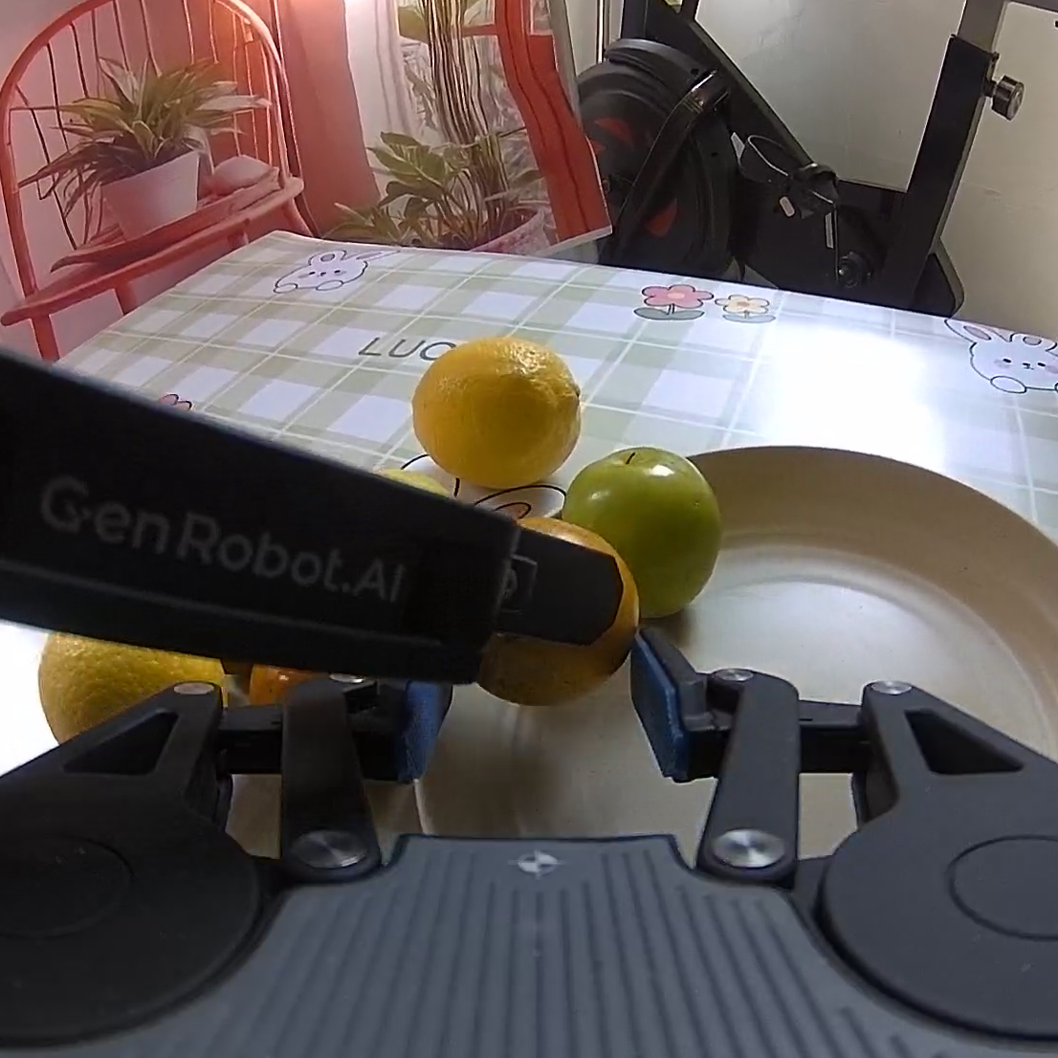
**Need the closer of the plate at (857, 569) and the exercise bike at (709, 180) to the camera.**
It's the plate.

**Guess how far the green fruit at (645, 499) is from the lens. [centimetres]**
18.7 centimetres or so.

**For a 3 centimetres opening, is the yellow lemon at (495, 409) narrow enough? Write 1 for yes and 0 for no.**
0

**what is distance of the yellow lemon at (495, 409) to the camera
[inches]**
Depth: 9.3 inches.

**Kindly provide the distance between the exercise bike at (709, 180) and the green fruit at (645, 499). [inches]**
It comes to 39.5 inches.

